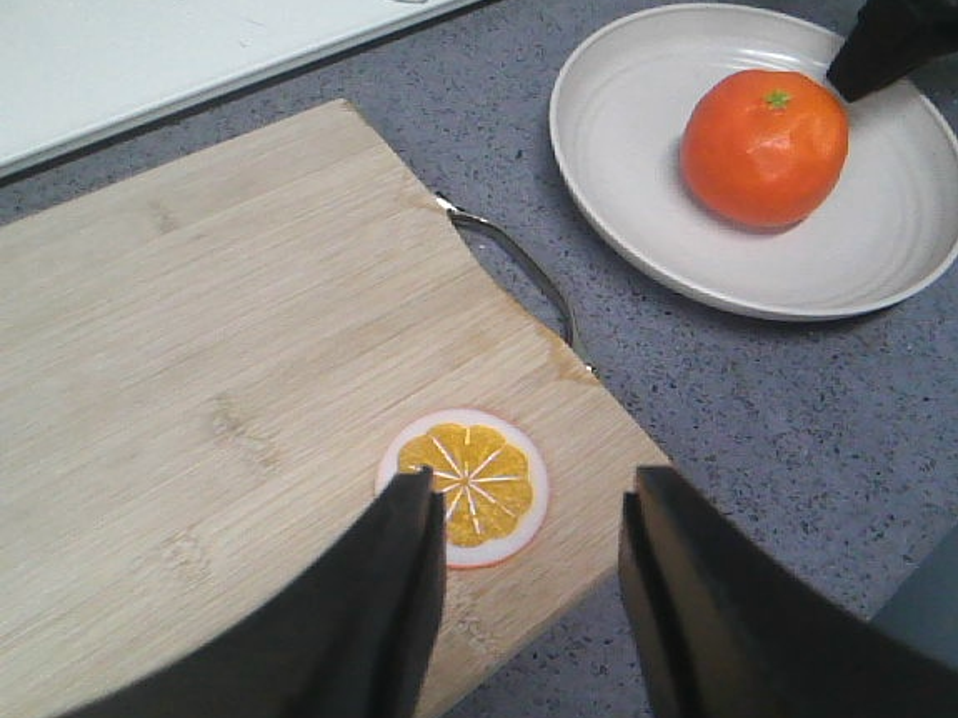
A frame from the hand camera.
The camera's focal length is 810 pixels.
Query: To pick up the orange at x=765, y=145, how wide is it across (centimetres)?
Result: Roughly 7 centimetres
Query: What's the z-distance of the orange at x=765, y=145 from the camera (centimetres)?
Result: Roughly 35 centimetres
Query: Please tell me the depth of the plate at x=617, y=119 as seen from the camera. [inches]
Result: Roughly 16 inches
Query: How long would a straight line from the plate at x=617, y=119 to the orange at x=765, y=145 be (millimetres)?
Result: Roughly 89 millimetres
